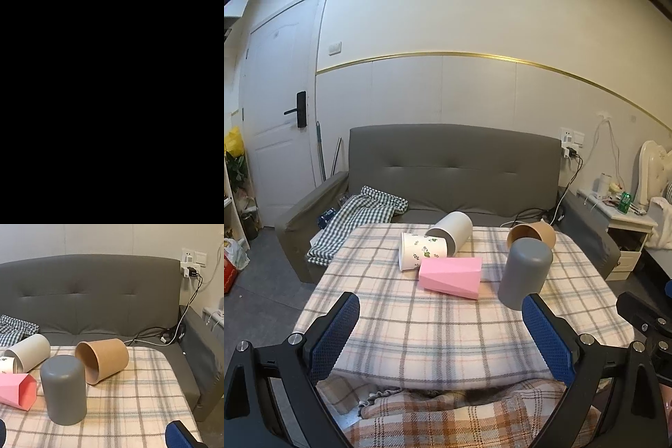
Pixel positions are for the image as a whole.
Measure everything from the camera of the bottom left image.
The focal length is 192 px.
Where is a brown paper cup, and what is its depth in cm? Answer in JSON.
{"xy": [101, 359], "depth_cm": 35.7}
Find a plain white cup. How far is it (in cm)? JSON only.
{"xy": [28, 351], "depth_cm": 41.5}
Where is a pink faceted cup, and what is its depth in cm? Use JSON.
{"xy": [11, 390], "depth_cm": 30.9}
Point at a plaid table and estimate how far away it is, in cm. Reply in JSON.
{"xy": [117, 435], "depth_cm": 28.9}
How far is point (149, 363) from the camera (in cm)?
45.8
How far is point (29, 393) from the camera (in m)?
0.349
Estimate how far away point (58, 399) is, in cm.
28.2
